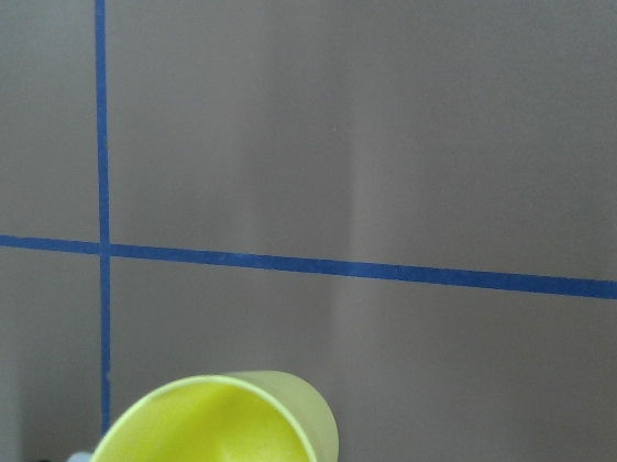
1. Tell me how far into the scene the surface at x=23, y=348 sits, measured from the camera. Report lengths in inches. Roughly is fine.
about 18 in
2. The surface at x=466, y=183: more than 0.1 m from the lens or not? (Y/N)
Y
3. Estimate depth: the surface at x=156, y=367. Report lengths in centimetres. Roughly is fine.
about 39 cm
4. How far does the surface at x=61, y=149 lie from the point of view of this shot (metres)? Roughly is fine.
about 0.42 m
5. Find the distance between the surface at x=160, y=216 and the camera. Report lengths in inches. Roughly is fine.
about 15 in
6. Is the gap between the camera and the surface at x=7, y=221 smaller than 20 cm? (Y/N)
N
